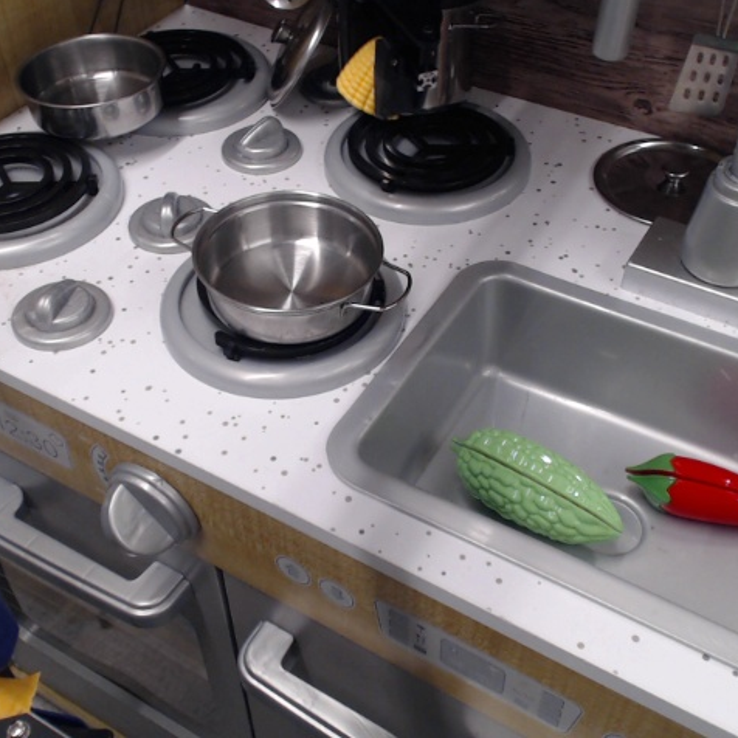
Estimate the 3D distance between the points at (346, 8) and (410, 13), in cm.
5.4
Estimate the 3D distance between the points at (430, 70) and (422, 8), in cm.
3.0
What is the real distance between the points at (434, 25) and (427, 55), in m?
0.015
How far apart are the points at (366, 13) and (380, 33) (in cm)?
1.8
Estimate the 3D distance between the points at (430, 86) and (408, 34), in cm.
2.8
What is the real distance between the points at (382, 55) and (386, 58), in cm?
0.6
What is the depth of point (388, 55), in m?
0.462
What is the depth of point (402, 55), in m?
0.463
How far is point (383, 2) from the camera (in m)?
0.458
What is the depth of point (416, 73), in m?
0.459
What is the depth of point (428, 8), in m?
0.458
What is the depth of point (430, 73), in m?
0.459
